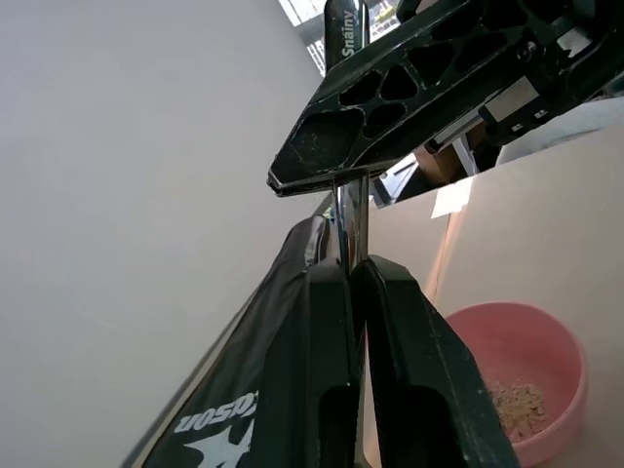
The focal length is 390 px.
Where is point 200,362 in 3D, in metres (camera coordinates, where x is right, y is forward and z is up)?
(-0.180, 0.616, -0.203)

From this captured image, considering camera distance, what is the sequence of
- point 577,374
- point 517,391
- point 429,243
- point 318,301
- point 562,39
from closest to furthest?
point 318,301 → point 562,39 → point 577,374 → point 517,391 → point 429,243

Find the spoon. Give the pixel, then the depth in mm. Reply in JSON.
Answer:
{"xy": [347, 210], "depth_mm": 89}

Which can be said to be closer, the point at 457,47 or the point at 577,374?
the point at 457,47

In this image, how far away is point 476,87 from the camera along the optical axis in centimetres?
8.9

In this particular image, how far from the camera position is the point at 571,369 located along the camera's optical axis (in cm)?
25.2

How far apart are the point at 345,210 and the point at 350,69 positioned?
0.106 ft

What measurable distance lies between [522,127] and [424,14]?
0.167 ft

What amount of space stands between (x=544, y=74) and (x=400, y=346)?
82 millimetres

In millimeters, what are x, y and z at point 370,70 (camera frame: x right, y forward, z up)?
(13, 86, 37)

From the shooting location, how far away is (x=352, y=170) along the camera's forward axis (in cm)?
8.3

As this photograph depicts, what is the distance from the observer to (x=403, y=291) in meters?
0.075

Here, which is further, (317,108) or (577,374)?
(577,374)

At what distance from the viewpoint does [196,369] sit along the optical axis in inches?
23.65

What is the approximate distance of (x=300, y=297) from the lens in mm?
74

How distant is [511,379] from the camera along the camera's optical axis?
302 millimetres

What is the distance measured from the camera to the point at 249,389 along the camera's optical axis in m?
0.420
